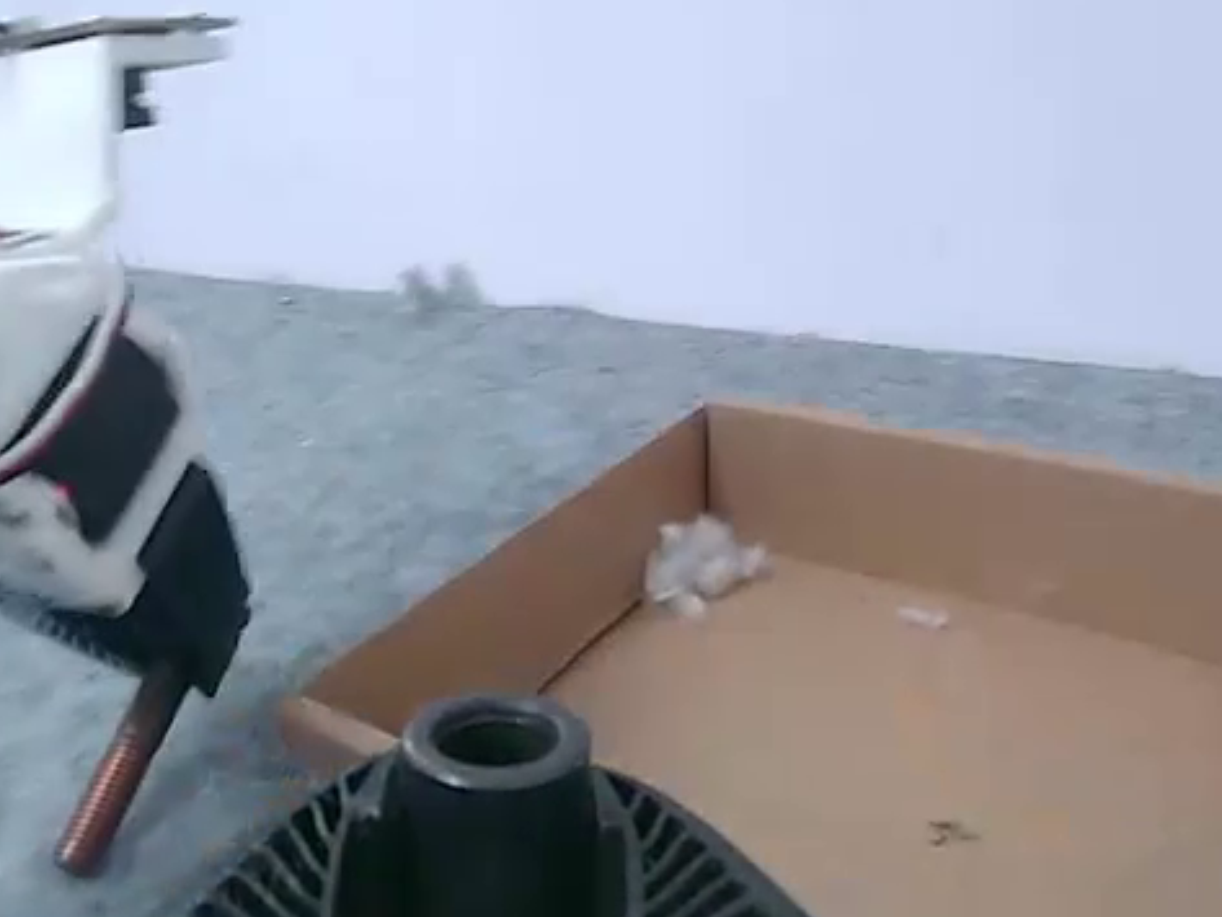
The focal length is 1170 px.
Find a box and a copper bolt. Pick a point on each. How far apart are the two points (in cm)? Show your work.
Box: at (1016, 799), depth ≈ 28.4 cm
Copper bolt: at (161, 693), depth ≈ 28.8 cm
Offset in the image plane ≈ 20.9 cm
Depth offset = 28.8 - 28.4 = 0.4 cm
Distance = √(offset in the image plane² + depth offset²) = √(20.9² + 0.4²) = 20.9 cm
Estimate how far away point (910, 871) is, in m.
0.270
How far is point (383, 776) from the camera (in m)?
0.120
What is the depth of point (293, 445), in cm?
52.0
